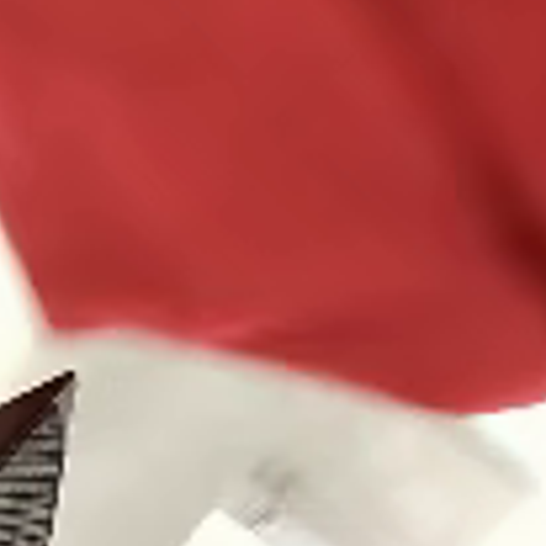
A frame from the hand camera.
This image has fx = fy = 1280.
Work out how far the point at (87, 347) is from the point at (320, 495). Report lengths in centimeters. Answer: They're about 8.6 centimeters apart.
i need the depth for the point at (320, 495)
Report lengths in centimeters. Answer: The point at (320, 495) sits about 37.8 centimeters away.
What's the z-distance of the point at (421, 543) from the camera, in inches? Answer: It's about 14.5 inches away.
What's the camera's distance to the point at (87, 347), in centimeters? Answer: Approximately 40.0 centimeters.
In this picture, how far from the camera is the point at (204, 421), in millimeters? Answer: I'd estimate 389 millimeters.
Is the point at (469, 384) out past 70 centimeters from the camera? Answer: no
